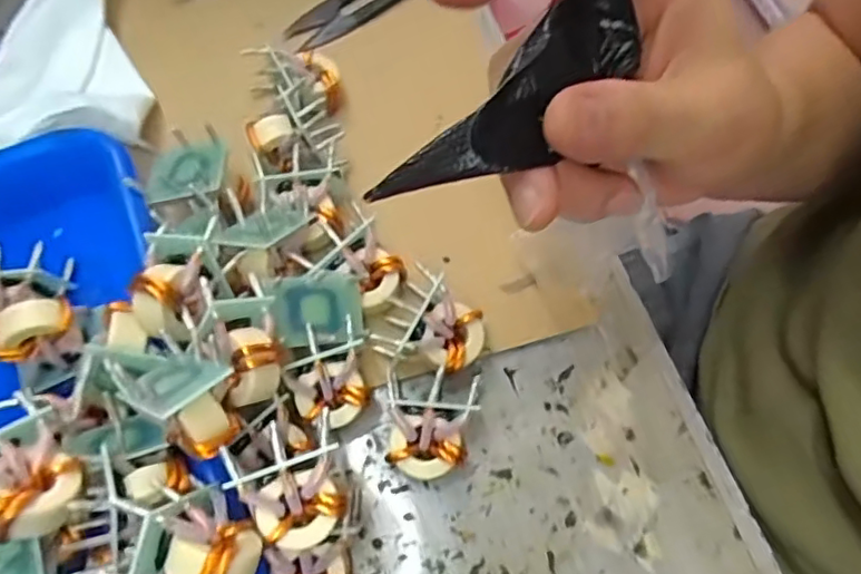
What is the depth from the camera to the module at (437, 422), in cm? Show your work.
Opposite edges: (439, 369), (439, 479)
Real size parallel to the image plane: about 4.3 cm
Size in pixels = 479 - 369 = 110 px
Focal length: about 640 px
Distance from the camera = focal length * real size / size in pixels = 640 * 4.3 / 110 = 25.0 cm
